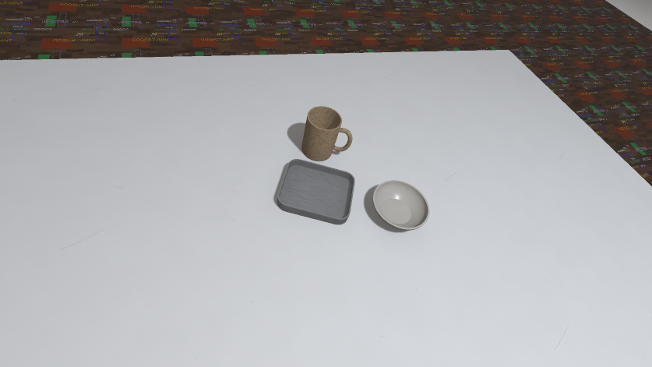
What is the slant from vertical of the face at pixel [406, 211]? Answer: About 89°.
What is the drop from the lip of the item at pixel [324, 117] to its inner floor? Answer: About 0.094 m.
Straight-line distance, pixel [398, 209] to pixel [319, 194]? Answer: About 0.170 m.
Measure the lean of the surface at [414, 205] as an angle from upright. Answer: About 54°.
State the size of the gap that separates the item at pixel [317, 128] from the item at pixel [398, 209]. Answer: About 0.109 m.
